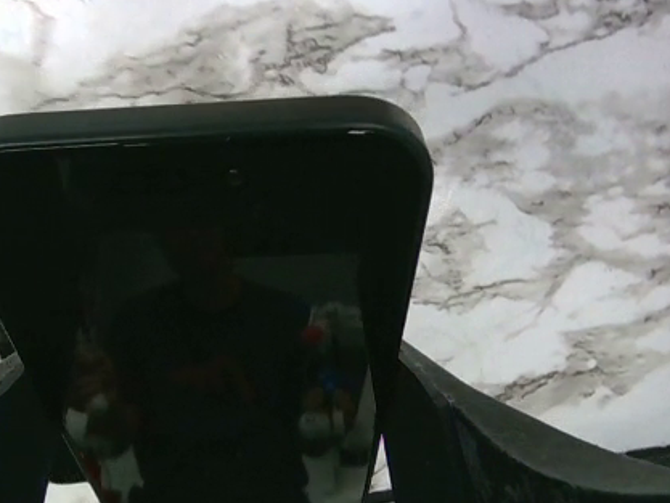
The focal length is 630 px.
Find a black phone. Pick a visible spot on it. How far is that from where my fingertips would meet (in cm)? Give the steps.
Where the fingertips would meet: pixel (221, 352), depth ≈ 14.9 cm
Black phone: pixel (195, 269), depth ≈ 10.2 cm
Ahead = object depth − fingertip depth = 10.2 − 14.9 = -4.7 cm
Right of the fingertips ≈ -0.2 cm
Down from the fingertips ≈ -2.0 cm
Straight-line distance = √(ahead² + right² + down²) = √((-4.7)² + (-0.2)² + (-2.0)²) = 5.1 cm
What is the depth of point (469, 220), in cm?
25.6
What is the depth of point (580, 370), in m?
0.284
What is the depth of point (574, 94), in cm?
24.1
